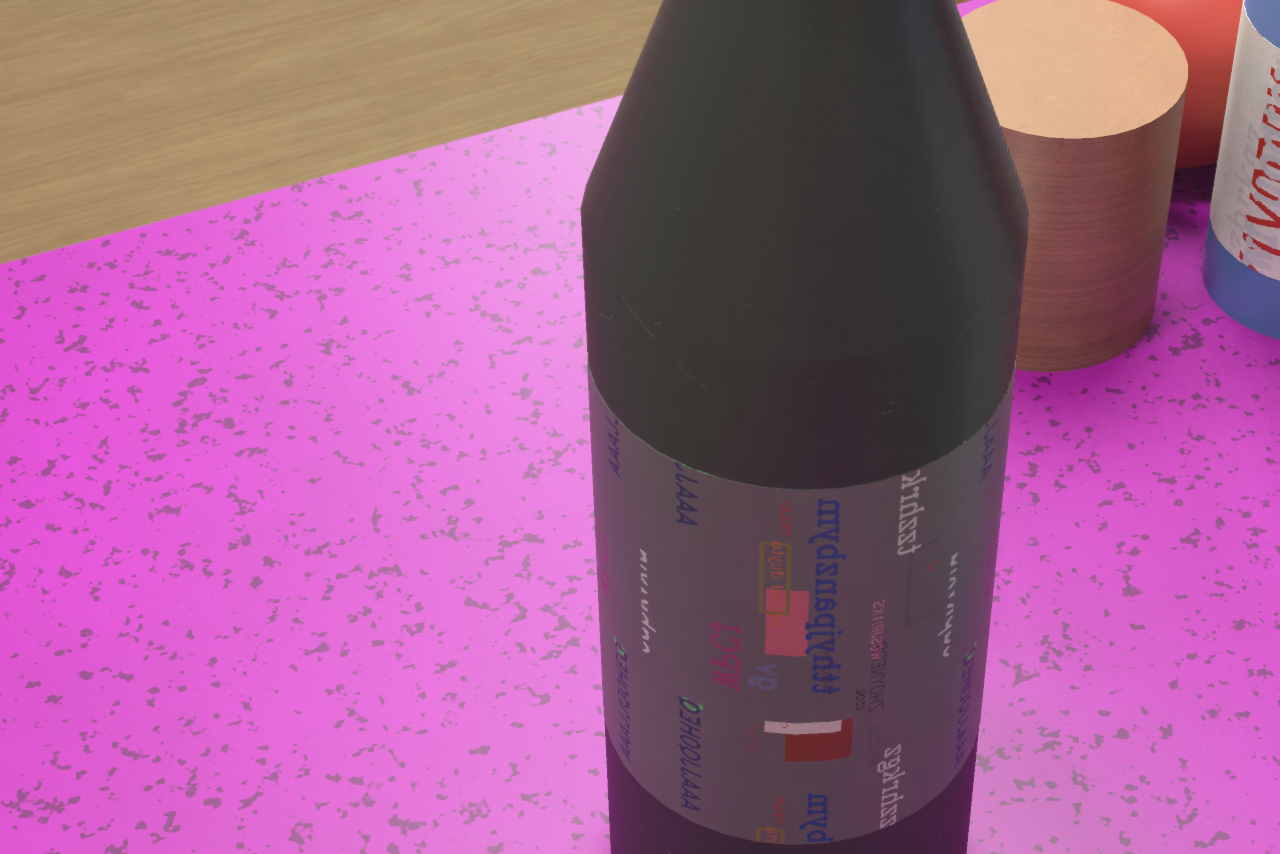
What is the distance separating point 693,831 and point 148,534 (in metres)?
0.15

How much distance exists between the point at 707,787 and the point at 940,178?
11.1 cm

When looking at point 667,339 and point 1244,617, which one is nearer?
point 667,339

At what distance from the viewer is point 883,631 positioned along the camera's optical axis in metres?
0.37

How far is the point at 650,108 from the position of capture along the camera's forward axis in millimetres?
337

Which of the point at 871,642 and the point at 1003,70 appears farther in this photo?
the point at 1003,70

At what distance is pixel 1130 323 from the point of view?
1.766 ft

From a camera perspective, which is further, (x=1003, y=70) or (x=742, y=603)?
(x=1003, y=70)

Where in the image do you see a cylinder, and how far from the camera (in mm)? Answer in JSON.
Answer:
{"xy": [1085, 165], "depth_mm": 503}

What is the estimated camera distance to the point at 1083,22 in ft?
1.73

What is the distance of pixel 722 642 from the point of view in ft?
1.23

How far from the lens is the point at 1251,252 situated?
53.6 centimetres

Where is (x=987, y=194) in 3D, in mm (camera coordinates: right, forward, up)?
(44, 341, 30)

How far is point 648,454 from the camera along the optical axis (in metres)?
0.36

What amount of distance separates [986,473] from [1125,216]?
0.16 meters

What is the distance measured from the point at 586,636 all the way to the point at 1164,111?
0.483 ft

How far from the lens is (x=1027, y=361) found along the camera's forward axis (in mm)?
538

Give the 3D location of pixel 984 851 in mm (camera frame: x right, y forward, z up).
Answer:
(58, 451, -72)
